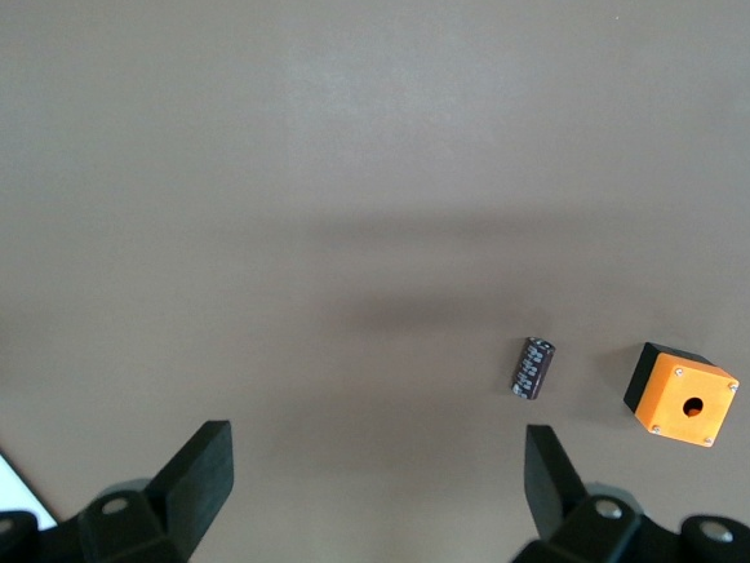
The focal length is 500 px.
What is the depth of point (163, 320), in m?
0.545
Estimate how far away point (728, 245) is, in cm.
53.4
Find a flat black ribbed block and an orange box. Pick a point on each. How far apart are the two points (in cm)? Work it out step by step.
Flat black ribbed block: at (532, 368), depth: about 53.5 cm
Orange box: at (682, 395), depth: about 50.2 cm
Offset across the image: about 14.6 cm
Depth offset = 53.5 - 50.2 = 3.3 cm
Total distance = sqrt(offset across the image^2 + depth offset^2) = sqrt(14.6^2 + 3.3^2) = 15.0 cm
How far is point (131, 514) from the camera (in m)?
0.105
